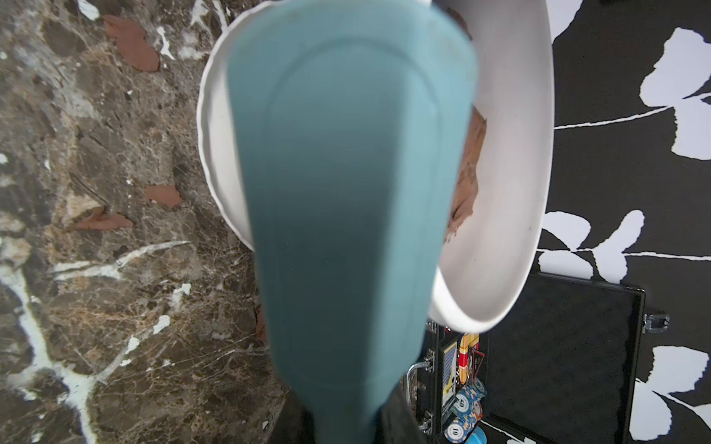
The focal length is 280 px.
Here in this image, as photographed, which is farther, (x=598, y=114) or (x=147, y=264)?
(x=598, y=114)

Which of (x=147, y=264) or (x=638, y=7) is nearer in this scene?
(x=147, y=264)

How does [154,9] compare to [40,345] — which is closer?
[40,345]

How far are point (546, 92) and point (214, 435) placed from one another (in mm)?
387

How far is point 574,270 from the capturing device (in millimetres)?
518

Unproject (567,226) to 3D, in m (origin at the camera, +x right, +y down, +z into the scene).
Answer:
(0.373, 0.008, 0.519)

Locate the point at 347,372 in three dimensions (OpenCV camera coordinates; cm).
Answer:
(-0.2, 3.3, 6.7)

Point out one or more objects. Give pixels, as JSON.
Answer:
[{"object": "teal brush", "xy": [347, 156]}]

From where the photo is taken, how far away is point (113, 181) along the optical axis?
0.17 meters

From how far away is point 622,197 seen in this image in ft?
1.52

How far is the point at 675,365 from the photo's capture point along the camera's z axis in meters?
0.45

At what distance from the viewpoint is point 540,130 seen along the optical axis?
10.12 inches

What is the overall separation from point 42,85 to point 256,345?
218mm

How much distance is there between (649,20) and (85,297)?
70.9 cm

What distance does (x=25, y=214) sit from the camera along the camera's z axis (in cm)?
14.3

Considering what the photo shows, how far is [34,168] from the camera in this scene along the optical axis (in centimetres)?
14.4

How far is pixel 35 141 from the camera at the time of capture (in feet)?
0.47

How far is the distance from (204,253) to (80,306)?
7.4 cm
